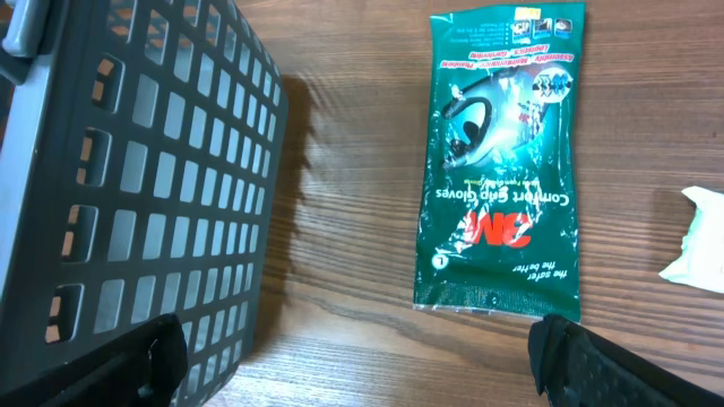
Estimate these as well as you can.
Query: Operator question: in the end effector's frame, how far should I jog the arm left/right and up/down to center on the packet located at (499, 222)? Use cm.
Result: Move 12.4 cm to the right and 8.8 cm down.
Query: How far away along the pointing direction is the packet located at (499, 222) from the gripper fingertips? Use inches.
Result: Roughly 8.7 in.
